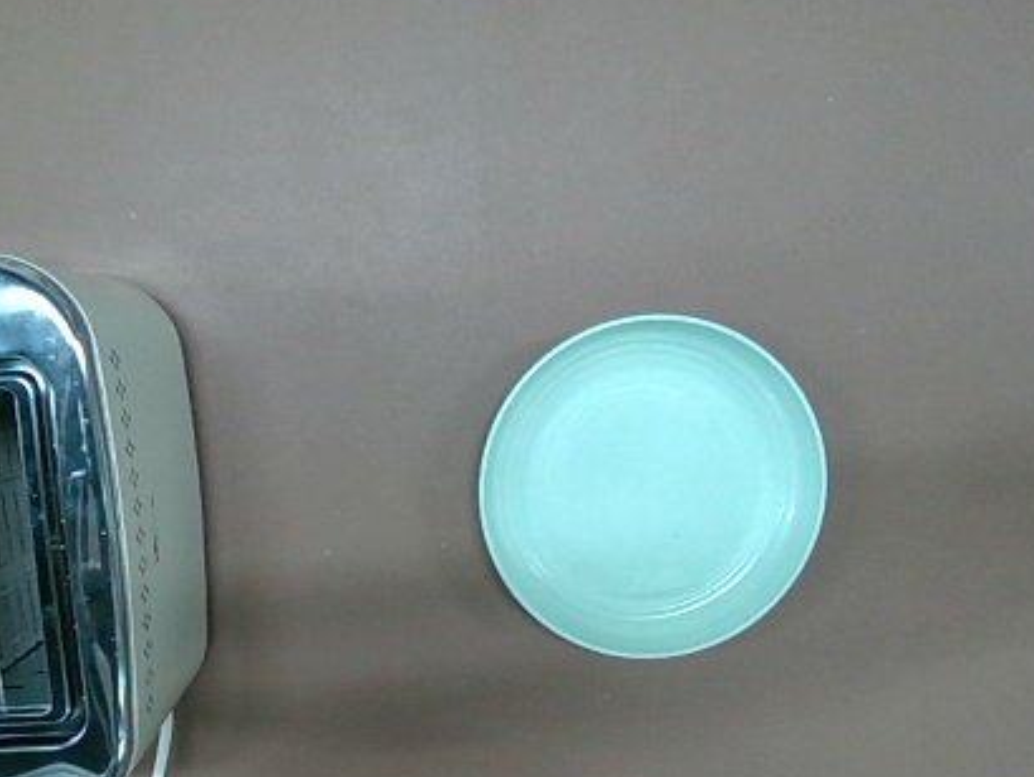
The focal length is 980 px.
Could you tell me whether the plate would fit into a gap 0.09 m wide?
no
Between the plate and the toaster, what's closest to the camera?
the toaster
